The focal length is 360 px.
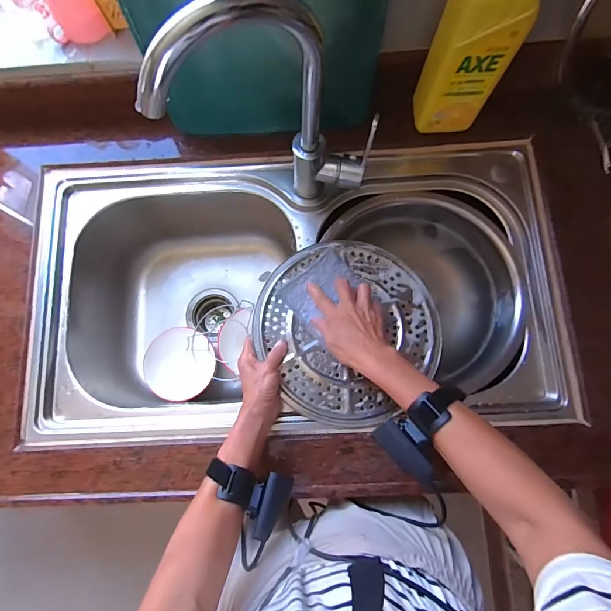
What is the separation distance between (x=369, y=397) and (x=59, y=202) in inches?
22.49

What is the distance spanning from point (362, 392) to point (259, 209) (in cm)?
42.3

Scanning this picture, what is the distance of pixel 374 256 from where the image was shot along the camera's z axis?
56.6 centimetres

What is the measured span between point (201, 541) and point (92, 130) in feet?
2.009

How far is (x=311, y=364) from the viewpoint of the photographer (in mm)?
518

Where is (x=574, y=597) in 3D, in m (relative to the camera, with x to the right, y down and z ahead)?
(0.165, 0.179, 0.226)

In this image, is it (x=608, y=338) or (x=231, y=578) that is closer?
(x=231, y=578)

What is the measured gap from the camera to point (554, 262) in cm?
54.1

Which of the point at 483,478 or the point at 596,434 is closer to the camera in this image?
the point at 483,478

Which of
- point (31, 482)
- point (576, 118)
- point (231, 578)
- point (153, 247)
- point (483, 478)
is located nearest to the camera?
point (483, 478)

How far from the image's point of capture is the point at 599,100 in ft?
1.796

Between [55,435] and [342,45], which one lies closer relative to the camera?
[342,45]

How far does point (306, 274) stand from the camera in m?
0.552

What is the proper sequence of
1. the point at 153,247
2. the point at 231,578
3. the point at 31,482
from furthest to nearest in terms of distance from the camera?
the point at 153,247, the point at 31,482, the point at 231,578

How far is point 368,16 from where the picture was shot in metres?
0.415

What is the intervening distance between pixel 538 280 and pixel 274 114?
1.543ft

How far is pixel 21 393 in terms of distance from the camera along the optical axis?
1.672ft

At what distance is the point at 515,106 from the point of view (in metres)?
0.582

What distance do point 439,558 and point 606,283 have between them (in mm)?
445

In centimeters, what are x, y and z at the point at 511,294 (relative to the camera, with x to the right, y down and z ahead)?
(31.5, -1.7, 56.8)

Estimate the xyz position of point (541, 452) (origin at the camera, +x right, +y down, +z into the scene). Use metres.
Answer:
(0.316, 0.198, 0.496)

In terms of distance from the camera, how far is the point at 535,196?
562mm

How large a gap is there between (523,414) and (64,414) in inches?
26.00
